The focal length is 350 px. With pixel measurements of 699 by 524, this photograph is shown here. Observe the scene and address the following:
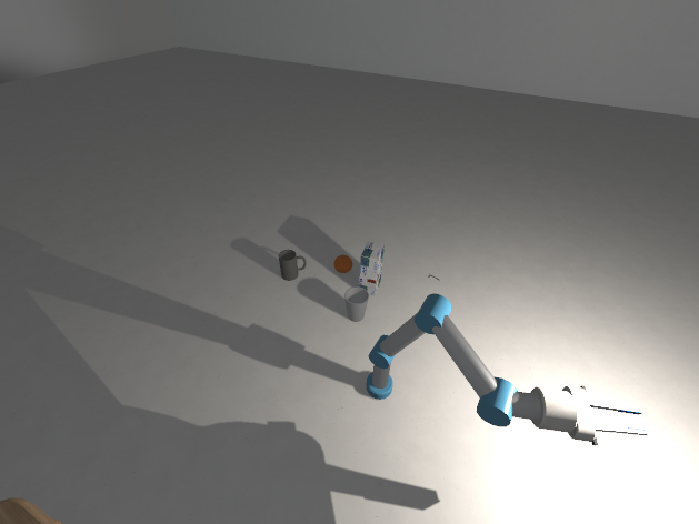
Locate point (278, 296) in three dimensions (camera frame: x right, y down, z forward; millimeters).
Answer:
(-274, 134, 1340)

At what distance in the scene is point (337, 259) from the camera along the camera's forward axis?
1415mm

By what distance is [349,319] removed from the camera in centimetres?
126.3

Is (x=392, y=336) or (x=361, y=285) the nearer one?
(x=392, y=336)

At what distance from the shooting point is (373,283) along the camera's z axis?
1308mm

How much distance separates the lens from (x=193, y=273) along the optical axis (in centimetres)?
143.0

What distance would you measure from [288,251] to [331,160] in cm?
106.1

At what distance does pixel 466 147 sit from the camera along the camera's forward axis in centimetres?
244.2

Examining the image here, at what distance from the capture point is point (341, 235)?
64.60 inches

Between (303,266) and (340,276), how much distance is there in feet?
0.507

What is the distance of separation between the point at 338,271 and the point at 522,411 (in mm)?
893

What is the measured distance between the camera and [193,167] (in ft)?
7.047

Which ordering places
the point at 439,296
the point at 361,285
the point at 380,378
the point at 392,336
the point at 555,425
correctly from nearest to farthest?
the point at 555,425 < the point at 439,296 < the point at 392,336 < the point at 380,378 < the point at 361,285

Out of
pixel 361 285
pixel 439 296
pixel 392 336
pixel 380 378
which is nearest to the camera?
pixel 439 296

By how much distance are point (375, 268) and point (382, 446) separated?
57.2 centimetres

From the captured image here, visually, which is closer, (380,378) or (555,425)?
(555,425)

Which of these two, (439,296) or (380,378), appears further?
(380,378)

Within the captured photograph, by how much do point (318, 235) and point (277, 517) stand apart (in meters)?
1.095

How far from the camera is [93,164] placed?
2.149 m

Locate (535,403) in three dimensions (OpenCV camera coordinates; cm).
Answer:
(34.0, 26.0, 64.3)

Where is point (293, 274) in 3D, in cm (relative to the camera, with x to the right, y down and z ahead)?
(-22.4, 5.1, 139.7)

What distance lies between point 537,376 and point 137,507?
1.148 m

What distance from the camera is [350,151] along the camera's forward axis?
235.6 centimetres
